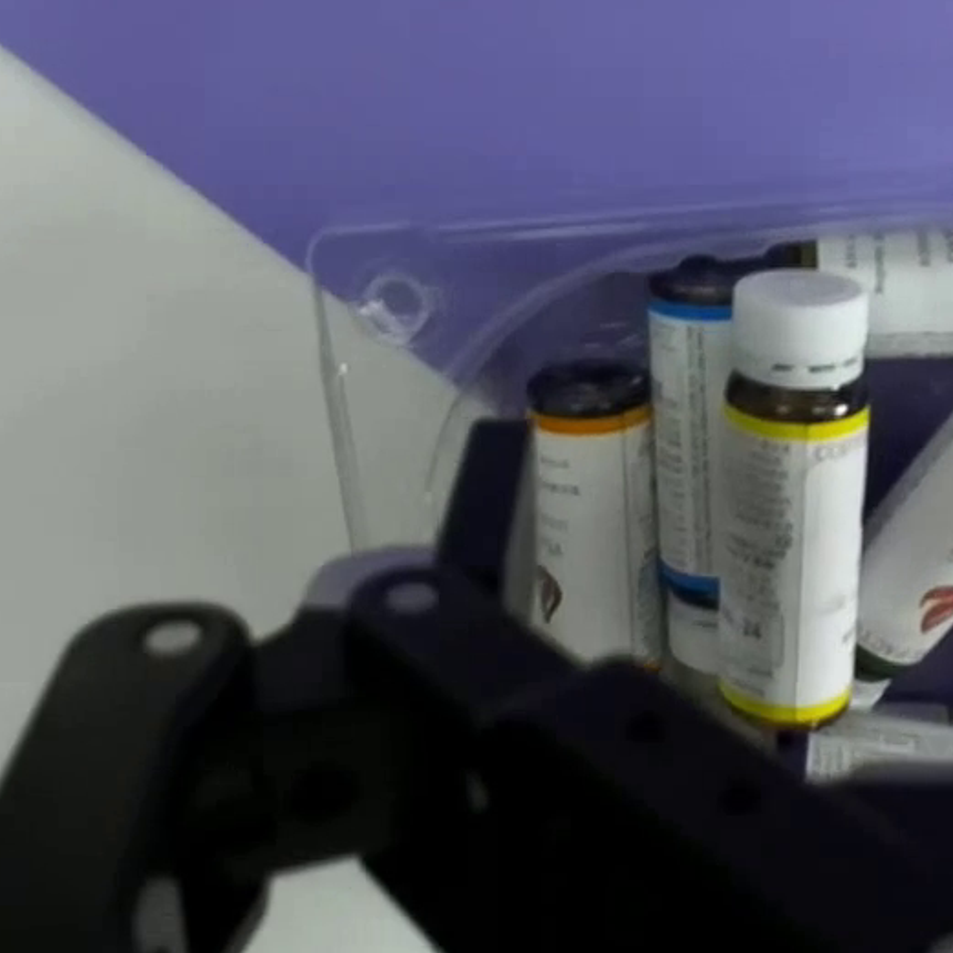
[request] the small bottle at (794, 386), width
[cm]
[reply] It's about 2.3 cm across.
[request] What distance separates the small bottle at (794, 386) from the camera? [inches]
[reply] The camera is 8.3 in from the small bottle at (794, 386).
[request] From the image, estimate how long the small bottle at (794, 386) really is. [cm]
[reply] I'd say 7.8 cm.
